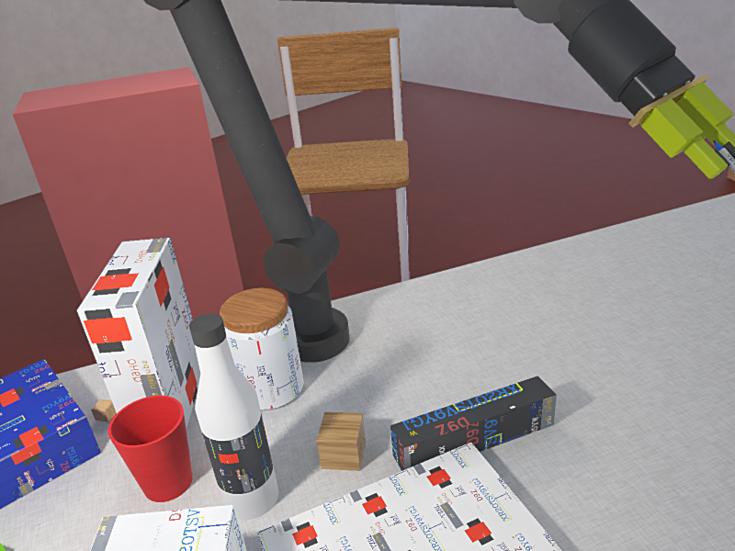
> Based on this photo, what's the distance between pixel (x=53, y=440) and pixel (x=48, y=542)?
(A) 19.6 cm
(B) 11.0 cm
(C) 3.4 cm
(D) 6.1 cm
B
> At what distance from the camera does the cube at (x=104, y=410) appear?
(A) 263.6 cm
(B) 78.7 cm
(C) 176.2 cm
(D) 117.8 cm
B
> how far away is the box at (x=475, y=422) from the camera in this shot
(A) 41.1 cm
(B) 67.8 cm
B
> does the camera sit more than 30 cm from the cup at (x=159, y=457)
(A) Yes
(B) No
A
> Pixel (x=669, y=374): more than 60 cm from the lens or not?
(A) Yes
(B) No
A
